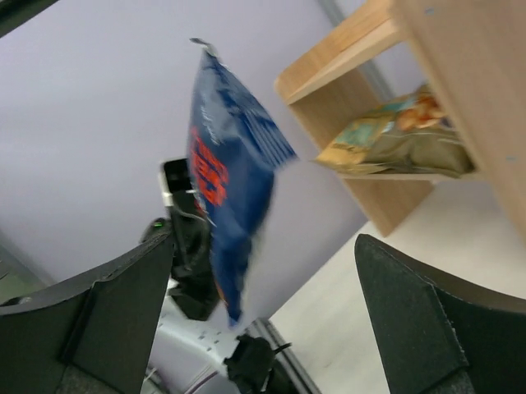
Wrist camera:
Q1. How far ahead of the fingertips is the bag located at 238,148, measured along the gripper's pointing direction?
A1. 42mm

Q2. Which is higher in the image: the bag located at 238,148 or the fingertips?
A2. The bag located at 238,148

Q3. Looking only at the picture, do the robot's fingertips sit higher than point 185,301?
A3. Yes

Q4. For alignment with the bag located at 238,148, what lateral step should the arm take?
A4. Left: 12mm

